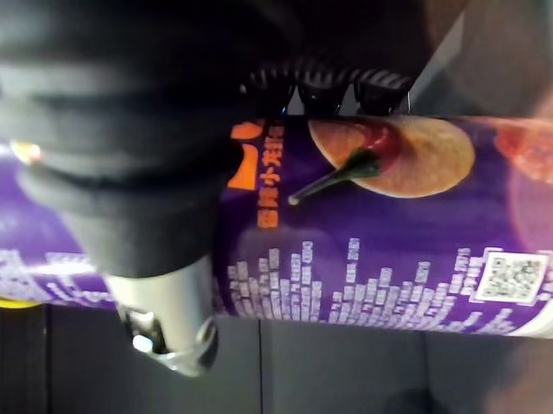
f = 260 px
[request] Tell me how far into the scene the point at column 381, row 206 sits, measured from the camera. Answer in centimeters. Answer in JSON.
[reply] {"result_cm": 7.5}
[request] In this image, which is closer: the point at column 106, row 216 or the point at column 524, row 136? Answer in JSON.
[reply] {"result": "point at column 106, row 216"}
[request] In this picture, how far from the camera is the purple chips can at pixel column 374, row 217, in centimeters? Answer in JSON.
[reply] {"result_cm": 7.4}
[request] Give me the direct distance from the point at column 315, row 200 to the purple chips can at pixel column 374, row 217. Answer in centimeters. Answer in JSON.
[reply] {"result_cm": 1.7}
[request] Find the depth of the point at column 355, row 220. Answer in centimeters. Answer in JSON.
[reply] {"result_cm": 7.4}
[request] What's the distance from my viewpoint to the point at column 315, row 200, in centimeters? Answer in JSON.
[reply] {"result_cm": 7.5}
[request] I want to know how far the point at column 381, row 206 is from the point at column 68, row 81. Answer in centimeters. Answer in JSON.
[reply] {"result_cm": 7.2}
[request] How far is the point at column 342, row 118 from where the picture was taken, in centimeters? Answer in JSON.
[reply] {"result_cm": 9.0}
